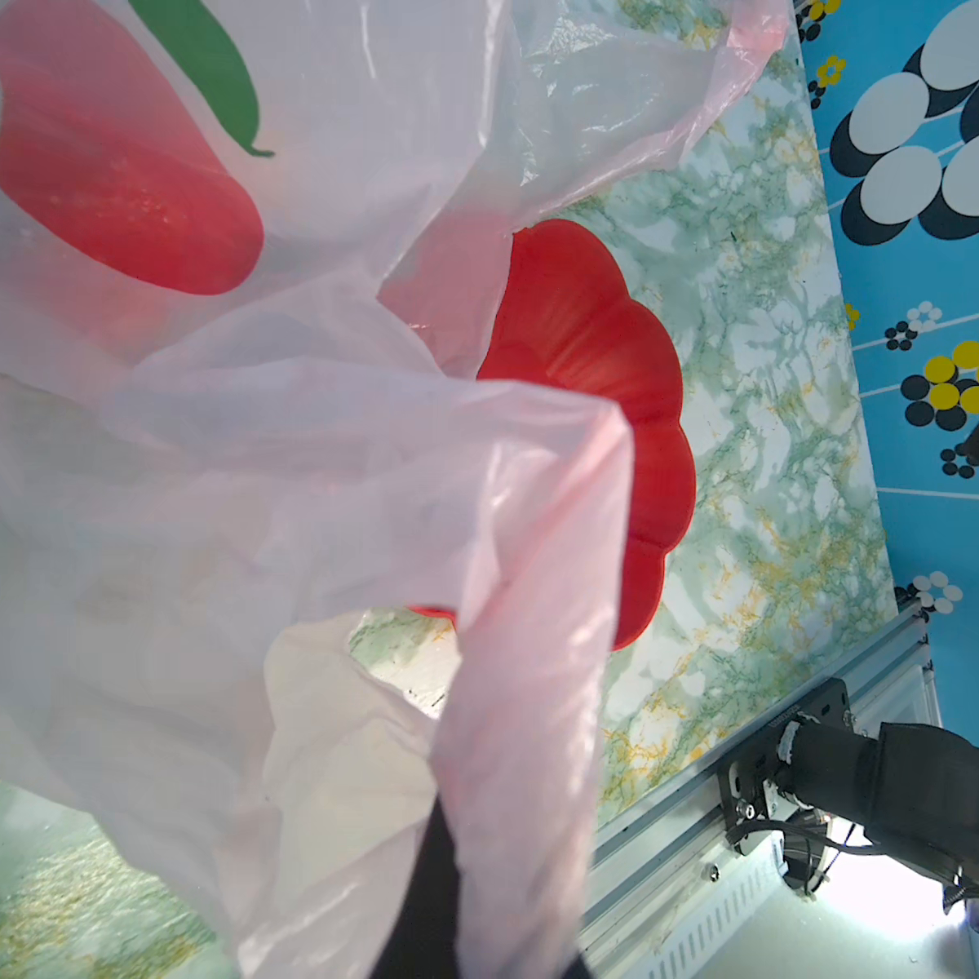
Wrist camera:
Moving straight along its axis, the tool tip reaches the level of the red flower-shaped dish at <574, 338> after three hundred fourteen millimetres.
Aligning the TCP with the red flower-shaped dish at <574, 338> requires a shift to the right.
